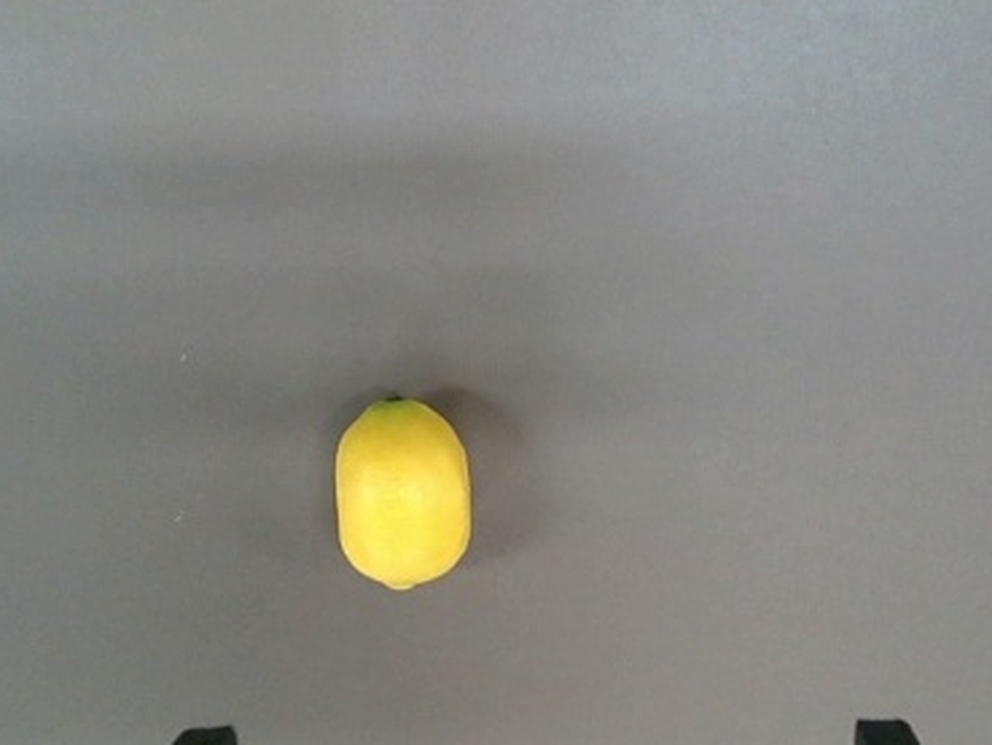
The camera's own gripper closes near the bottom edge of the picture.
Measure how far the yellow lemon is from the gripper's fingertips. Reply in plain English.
The fingertips are 0.298 m from the yellow lemon.
